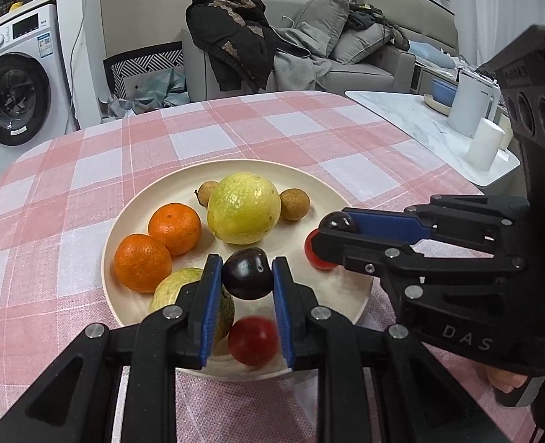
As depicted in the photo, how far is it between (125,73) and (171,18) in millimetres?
519

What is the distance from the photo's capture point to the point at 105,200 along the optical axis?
258 mm

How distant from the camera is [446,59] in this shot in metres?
1.719

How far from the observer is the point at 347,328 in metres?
0.076

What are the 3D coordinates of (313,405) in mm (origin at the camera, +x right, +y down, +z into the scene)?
(31, 125, 140)

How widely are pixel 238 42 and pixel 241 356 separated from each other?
1.082 meters

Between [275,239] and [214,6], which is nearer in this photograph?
[275,239]

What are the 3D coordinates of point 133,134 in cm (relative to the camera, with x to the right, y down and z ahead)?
(-23.4, -14.4, 37.3)

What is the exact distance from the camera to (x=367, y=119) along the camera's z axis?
485 mm

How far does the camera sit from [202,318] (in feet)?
0.259

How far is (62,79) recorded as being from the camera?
0.833 metres

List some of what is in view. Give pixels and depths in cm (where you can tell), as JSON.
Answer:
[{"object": "large yellow-green fruit", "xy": [244, 208], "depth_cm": 19.1}, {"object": "cream plate", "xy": [321, 185], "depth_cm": 25.8}, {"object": "green fruit", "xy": [170, 294]}, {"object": "dark plum", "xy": [246, 280], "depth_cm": 12.1}]

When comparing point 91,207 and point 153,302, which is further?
point 91,207

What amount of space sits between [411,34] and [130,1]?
2.657 meters

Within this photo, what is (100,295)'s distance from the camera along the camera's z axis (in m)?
0.177

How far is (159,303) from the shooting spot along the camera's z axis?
0.130 m

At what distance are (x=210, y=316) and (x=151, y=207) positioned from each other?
0.602 feet
